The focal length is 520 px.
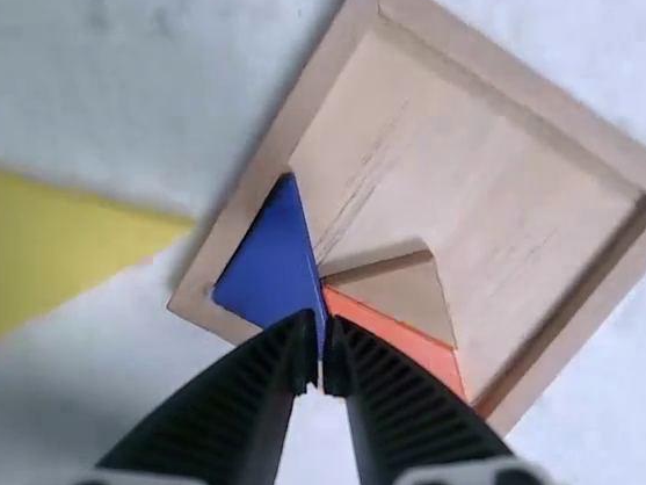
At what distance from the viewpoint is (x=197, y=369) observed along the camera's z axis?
18.7cm

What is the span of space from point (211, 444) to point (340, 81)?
107 mm

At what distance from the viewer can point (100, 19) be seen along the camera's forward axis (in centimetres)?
15.2

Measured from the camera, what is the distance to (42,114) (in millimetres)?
160

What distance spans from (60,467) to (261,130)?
150 mm

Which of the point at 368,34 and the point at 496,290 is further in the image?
the point at 496,290

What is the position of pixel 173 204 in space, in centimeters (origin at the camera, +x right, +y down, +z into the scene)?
(-4.7, -1.2, 16.7)

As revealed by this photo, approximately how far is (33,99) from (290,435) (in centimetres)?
14.1

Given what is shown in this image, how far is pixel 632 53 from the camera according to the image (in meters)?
0.148

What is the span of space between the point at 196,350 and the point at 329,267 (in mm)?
56

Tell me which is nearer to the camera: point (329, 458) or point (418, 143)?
point (418, 143)

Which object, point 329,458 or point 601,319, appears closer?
point 601,319

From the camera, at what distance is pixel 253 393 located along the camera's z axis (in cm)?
9.9

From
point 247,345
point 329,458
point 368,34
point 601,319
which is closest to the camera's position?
point 247,345

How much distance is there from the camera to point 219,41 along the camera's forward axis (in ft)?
0.499

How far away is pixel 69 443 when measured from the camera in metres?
0.198

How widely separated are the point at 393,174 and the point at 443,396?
82 mm

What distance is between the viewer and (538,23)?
0.481 ft

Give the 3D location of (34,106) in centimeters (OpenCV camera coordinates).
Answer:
(-8.5, -4.0, 16.0)

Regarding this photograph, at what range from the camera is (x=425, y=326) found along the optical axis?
0.559 feet

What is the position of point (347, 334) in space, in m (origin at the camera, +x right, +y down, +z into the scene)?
(0.006, 0.021, 0.119)

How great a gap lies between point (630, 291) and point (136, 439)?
0.517 ft

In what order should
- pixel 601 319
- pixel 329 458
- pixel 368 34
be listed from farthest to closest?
pixel 329 458 > pixel 601 319 > pixel 368 34
